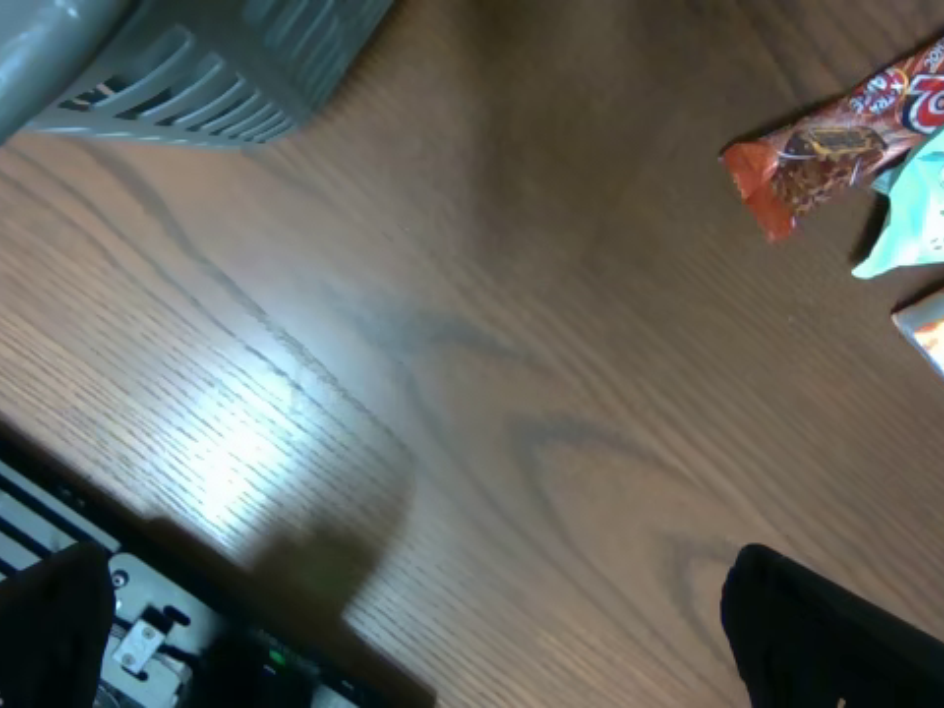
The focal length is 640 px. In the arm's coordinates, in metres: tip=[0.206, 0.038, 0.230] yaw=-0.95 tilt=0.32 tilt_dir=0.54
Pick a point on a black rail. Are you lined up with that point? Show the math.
Black rail: at (16, 522)
Where the gripper would land: (402, 355)
Offset right in the image ~ -0.202 m
Offset up in the image ~ -0.089 m
Image right, in the arm's axes = (cos(yaw), sin(yaw)) = (cos(-0.95), sin(-0.95)) = (0.582, -0.813)
Image up, in the arm's axes = (-sin(yaw), cos(yaw)) = (0.813, 0.582)
Move = offset right * image right + offset up * image up = -0.202 * (0.582, -0.813) + (-0.089) * (0.813, 0.582) = (-0.190, 0.112) m
New position = tip + move = (0.206, 0.038) + (-0.190, 0.112) = (0.016, 0.150) m
Distance to move = sqrt((-0.190)**2 + 0.112**2) = 0.221 m
Lined up (within 0.02 m)? 0.221 >= 0.02, so no
